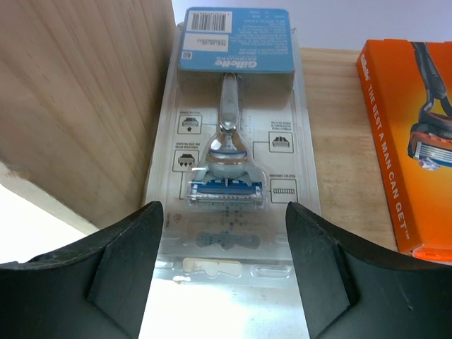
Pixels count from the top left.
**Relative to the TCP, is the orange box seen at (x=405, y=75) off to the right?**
yep

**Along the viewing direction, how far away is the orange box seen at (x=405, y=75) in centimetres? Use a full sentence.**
Seen from the camera, the orange box seen at (x=405, y=75) lies at a depth of 21.5 cm.

